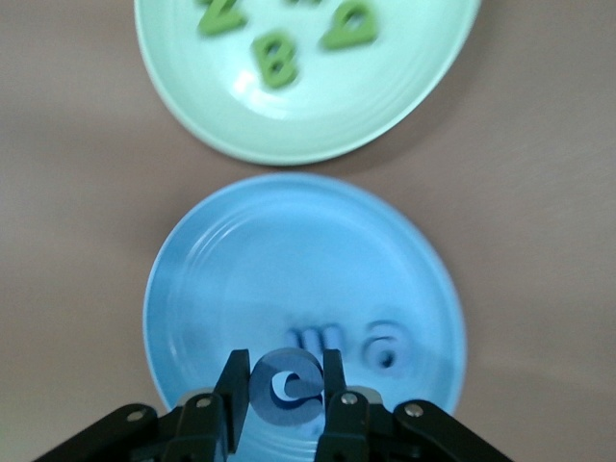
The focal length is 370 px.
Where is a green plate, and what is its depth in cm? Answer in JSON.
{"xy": [347, 95], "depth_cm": 23.3}
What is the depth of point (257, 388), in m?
0.147
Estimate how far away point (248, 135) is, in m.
0.242
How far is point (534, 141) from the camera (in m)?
0.213
